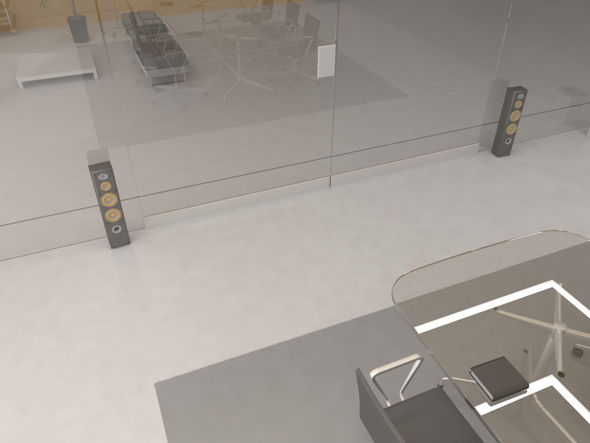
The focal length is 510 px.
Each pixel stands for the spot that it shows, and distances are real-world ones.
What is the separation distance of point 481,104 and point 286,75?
7.00 feet

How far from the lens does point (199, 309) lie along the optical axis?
353 centimetres

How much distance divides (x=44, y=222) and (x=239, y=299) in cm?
165

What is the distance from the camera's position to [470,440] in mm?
2285

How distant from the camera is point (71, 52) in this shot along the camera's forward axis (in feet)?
10.9

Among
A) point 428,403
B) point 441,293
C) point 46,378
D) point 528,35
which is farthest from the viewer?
point 528,35

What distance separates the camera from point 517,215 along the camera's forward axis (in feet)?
14.5

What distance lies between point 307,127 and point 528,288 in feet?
7.63

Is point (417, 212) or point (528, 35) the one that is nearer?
point (417, 212)

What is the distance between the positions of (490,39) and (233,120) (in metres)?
2.45

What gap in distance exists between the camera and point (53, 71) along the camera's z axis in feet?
11.0

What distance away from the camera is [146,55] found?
352cm

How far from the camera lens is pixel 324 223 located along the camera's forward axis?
434 cm

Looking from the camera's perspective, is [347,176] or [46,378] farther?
[347,176]

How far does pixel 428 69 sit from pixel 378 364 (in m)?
2.69

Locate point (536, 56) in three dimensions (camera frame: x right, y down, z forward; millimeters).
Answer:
(2332, -1591, 4942)

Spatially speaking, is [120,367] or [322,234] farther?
[322,234]

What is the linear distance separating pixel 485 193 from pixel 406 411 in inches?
113

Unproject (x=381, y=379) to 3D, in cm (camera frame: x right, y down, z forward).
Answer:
(51, 94, 305)

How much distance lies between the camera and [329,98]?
4.27 meters

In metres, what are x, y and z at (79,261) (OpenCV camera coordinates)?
(-1.66, 0.31, 3.94)

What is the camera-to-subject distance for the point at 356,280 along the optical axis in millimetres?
3762

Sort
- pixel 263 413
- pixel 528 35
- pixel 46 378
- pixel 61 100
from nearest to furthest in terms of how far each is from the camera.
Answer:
pixel 263 413, pixel 46 378, pixel 61 100, pixel 528 35
